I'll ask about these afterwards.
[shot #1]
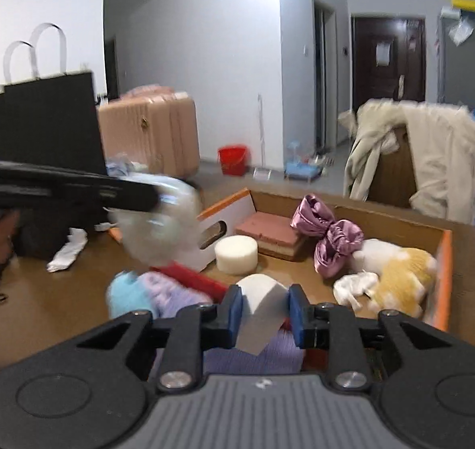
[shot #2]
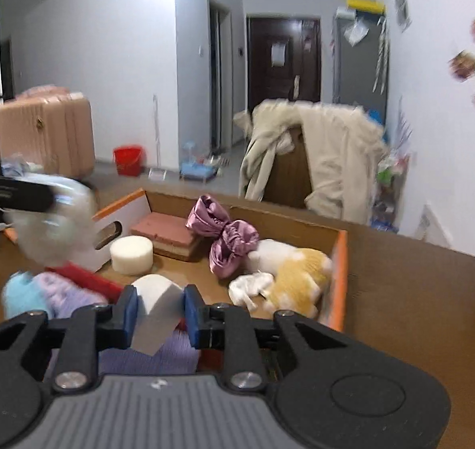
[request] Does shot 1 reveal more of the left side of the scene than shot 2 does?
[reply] yes
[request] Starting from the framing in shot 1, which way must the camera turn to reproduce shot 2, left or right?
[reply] right
